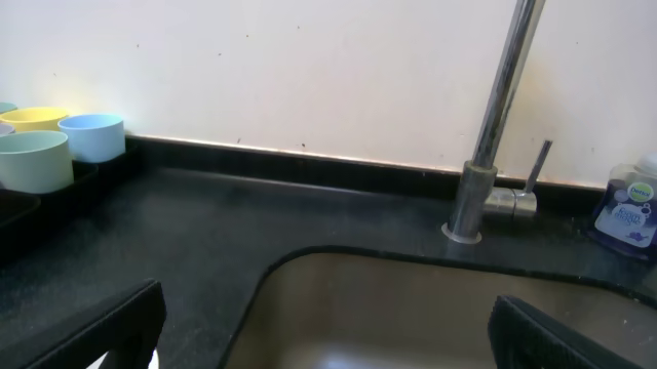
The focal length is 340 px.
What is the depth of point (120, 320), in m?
0.077
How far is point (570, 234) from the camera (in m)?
0.433
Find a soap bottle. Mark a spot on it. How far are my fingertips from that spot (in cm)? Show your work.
Where the fingertips would meet: pixel (328, 306), depth ≈ 9.7 cm
Soap bottle: pixel (623, 226), depth ≈ 39.3 cm
Forward = object depth - fingertip depth = 39.3 - 9.7 = 29.6 cm
Right of the fingertips ≈ 34.9 cm
Down from the fingertips ≈ 1.1 cm
Total distance = √(forward² + right² + down²) = √(29.6² + 34.9² + 1.1²) = 45.8 cm
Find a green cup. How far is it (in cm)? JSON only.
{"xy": [35, 157], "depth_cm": 36.5}
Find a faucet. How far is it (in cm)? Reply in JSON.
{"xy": [482, 199], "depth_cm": 38.1}
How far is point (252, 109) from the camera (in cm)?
48.6
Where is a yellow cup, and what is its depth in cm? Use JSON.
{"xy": [31, 118], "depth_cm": 48.0}
